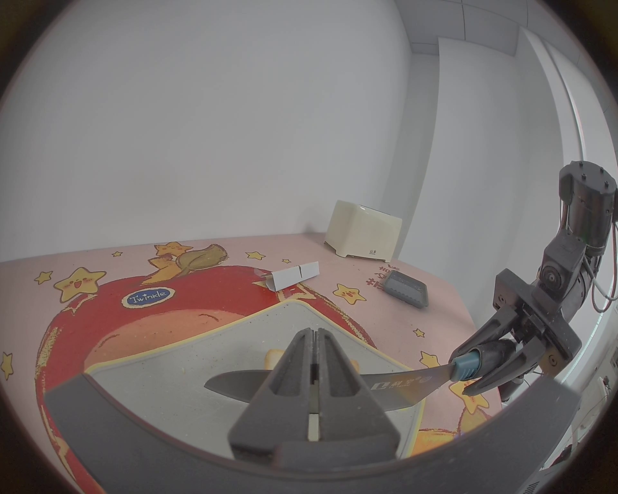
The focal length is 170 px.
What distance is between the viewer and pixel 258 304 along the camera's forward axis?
0.204 metres

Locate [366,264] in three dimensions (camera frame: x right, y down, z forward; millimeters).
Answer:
(166, 54, 479)

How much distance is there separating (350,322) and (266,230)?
1.198ft

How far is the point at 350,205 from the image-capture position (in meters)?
0.471

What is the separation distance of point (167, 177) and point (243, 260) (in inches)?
8.48

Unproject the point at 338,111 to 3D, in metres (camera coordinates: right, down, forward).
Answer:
(0.112, -0.525, 0.544)

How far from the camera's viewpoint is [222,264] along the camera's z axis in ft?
0.890

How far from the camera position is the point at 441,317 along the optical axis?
0.268m

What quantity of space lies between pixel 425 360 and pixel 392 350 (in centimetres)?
5.0

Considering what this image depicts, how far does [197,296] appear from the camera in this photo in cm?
18.1

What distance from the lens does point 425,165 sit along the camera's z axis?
1066mm

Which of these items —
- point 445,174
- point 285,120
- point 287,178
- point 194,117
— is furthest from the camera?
point 445,174

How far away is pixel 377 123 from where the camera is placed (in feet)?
2.717

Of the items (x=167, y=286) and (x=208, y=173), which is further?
(x=208, y=173)

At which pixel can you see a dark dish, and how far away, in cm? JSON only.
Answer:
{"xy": [406, 295], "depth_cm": 31.9}

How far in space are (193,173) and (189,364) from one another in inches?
12.81

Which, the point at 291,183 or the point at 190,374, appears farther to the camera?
the point at 291,183

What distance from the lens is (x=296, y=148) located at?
46.4 cm
